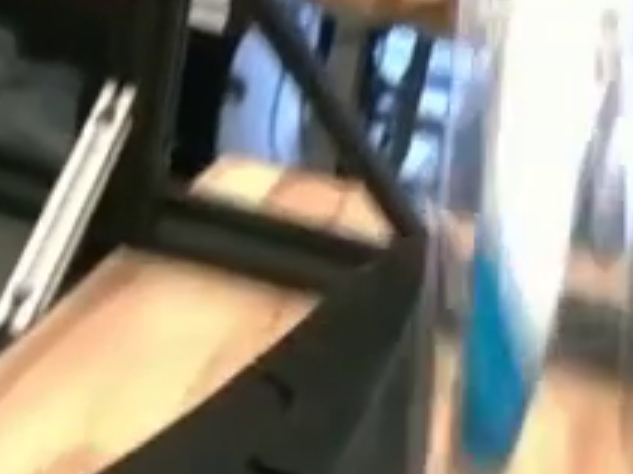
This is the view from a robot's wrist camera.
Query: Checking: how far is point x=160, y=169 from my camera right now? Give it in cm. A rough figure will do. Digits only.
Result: 64
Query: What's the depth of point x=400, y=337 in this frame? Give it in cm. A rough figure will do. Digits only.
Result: 8
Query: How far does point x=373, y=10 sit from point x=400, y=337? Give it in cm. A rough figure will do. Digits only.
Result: 150
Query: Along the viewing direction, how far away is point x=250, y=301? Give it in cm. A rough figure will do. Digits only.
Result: 62
